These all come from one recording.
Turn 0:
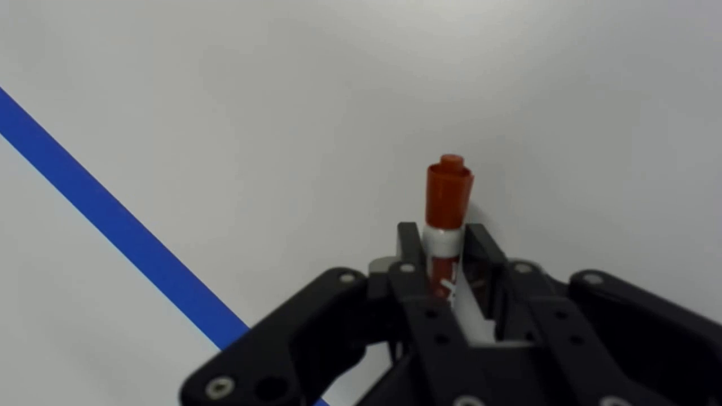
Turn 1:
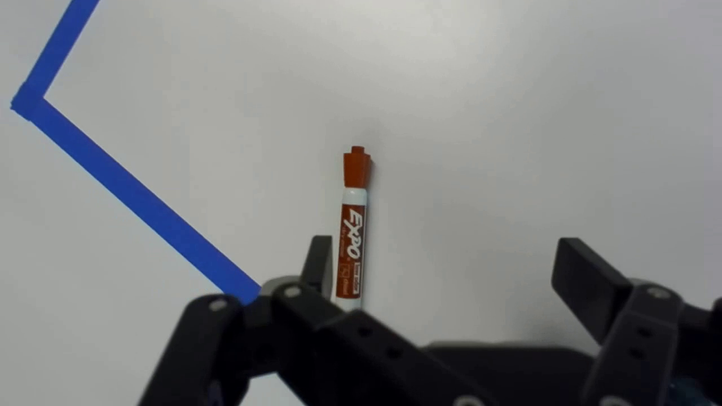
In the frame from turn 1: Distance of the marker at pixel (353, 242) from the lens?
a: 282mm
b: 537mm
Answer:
a: 282mm
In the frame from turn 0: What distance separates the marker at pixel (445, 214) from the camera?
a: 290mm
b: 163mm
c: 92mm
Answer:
b: 163mm
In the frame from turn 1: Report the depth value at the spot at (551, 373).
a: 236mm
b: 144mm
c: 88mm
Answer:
c: 88mm
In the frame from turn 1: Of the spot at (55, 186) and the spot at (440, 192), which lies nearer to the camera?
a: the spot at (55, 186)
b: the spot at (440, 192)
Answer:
b: the spot at (440, 192)
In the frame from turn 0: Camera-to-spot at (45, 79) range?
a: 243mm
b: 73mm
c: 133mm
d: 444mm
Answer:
a: 243mm
